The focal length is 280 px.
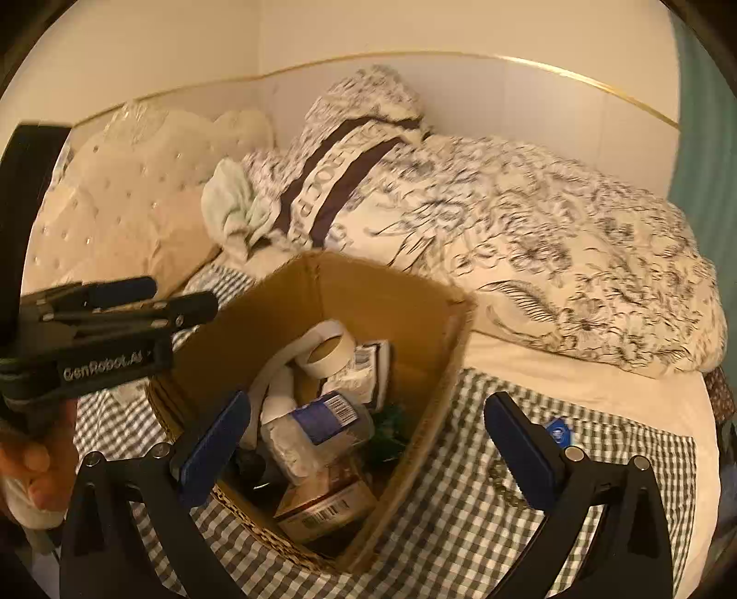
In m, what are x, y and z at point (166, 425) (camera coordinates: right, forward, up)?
(-0.152, 0.162, -0.087)

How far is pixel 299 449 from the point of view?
0.209 meters

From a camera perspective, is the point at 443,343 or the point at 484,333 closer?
the point at 443,343

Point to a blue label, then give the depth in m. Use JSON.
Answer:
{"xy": [318, 423], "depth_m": 0.220}

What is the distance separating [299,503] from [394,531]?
0.132 metres

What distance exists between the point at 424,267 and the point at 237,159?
1347mm

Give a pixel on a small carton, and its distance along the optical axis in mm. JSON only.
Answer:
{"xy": [322, 507], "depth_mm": 163}

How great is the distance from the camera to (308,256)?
13.99 inches

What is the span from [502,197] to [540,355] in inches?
10.62

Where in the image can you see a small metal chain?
(501, 479)

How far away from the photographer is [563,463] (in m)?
0.060

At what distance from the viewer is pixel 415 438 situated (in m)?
0.171

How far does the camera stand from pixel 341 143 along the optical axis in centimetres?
46.4

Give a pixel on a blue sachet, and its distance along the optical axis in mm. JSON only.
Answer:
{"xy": [558, 431], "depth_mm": 278}

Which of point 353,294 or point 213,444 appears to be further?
point 353,294

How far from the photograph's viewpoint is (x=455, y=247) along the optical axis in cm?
40.7

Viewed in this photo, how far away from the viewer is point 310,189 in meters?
0.468

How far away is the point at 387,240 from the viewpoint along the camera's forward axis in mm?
427

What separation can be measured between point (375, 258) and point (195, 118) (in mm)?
1331

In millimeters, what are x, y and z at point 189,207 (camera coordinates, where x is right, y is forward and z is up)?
(-472, 610, 270)

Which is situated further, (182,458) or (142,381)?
(142,381)
